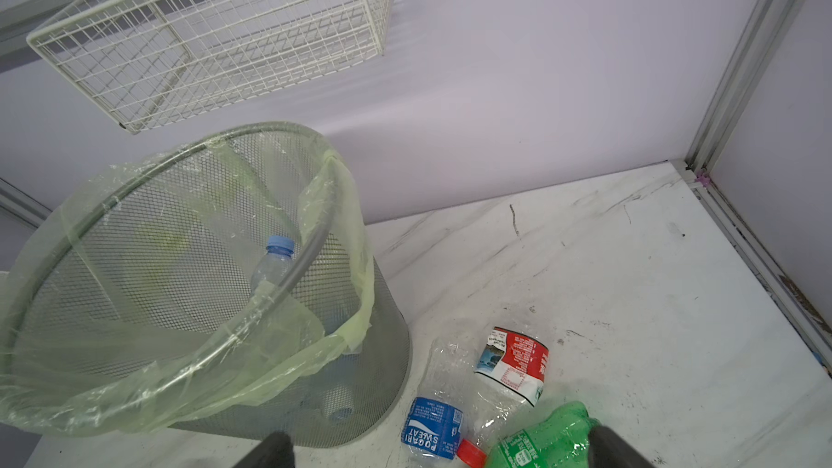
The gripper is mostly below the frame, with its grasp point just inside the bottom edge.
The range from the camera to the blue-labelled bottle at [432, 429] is 331 mm.
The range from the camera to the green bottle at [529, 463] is 295 mm.
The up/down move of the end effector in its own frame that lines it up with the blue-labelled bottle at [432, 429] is 203 mm down.
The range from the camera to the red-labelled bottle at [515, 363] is 369 mm.
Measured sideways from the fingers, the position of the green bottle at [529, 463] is 88 mm to the right.
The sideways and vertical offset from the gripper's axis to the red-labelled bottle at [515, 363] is 93 mm to the right and 171 mm down.
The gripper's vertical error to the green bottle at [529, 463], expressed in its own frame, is 198 mm down.
